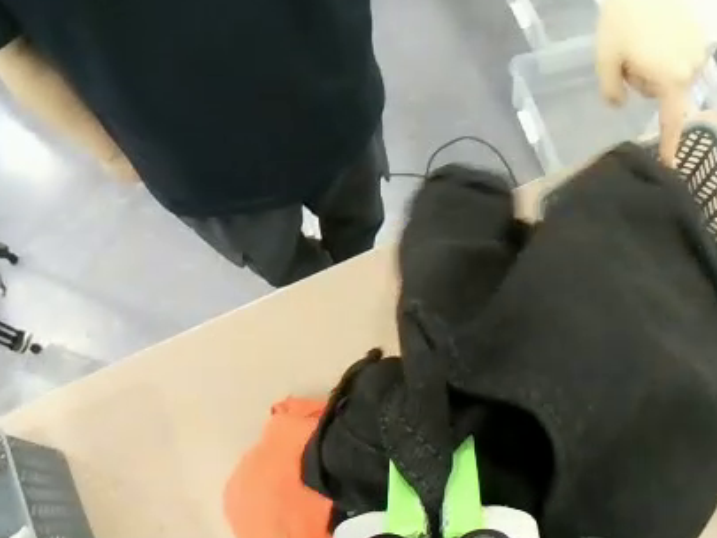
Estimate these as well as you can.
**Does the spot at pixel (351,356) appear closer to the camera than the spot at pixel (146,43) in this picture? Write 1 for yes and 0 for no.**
0

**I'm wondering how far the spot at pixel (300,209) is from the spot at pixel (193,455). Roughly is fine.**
17 in

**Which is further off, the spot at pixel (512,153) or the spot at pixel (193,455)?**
The spot at pixel (512,153)

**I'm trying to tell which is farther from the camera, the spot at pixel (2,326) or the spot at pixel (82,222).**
The spot at pixel (82,222)

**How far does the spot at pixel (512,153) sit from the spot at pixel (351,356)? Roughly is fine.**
47 in

